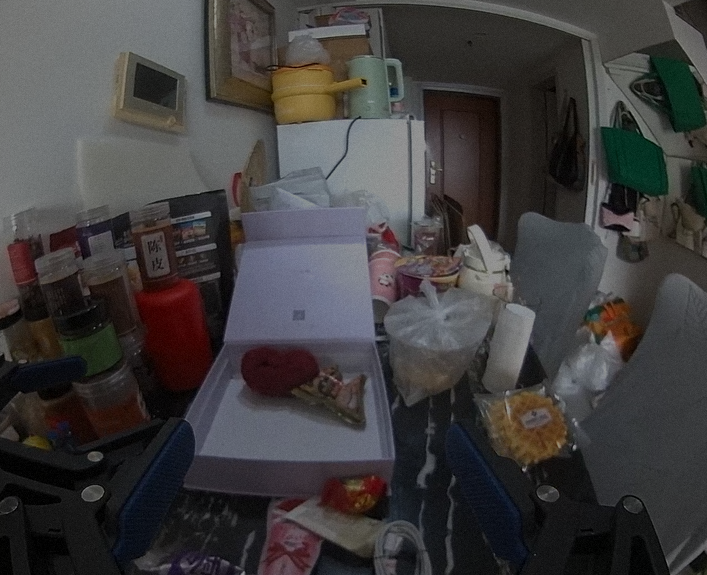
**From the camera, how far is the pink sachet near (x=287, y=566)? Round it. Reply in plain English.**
I'd estimate 8 inches.

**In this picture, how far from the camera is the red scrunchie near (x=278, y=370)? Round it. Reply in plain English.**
It's 17 inches away.

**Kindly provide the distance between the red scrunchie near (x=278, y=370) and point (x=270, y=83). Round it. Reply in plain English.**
It's about 43 inches.

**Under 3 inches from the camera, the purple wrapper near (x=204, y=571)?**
no

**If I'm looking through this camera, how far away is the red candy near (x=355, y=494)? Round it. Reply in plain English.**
10 inches from the camera.

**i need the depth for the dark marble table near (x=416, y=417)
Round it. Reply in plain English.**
Roughly 16 inches.

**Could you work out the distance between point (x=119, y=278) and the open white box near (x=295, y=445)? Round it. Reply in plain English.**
Approximately 12 inches.

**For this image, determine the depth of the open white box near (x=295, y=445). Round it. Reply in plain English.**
Somewhere near 14 inches.

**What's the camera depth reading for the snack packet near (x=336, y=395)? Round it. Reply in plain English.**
It's about 16 inches away.

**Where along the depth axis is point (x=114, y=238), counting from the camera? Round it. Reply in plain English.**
16 inches from the camera.

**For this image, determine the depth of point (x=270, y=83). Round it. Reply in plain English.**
Looks like 42 inches.

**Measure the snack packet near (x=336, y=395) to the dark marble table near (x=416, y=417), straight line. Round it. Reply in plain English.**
My estimate is 4 inches.

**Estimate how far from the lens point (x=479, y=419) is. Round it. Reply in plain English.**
16 inches or so.

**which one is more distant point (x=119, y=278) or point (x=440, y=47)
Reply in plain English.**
The farther one is point (x=440, y=47).

